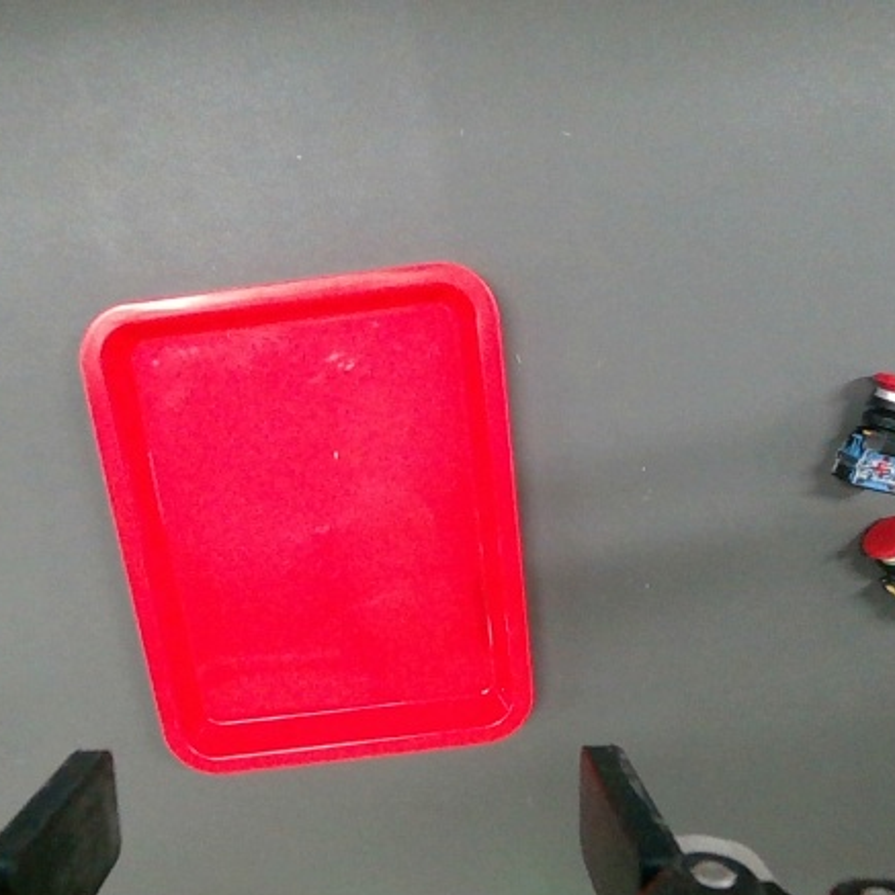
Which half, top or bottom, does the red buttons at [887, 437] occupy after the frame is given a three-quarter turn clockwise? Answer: top
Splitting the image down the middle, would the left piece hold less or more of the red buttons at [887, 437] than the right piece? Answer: less
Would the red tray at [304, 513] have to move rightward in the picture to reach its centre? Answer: yes
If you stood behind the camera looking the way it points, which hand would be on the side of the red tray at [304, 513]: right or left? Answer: left
